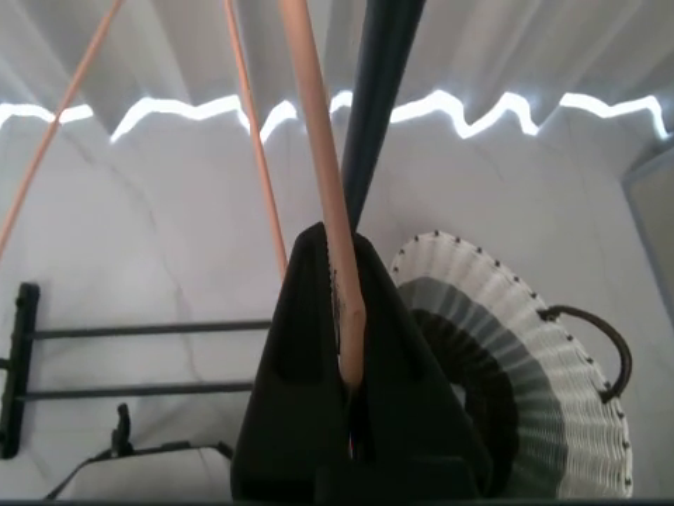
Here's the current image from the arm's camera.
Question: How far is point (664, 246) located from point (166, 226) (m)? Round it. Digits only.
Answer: 1.3

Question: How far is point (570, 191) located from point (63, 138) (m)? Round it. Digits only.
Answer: 1.4

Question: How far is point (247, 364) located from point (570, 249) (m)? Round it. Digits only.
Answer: 0.9

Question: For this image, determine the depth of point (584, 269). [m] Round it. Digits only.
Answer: 1.2

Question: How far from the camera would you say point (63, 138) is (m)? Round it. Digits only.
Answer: 1.2

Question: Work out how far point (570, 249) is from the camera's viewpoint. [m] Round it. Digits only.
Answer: 1.2

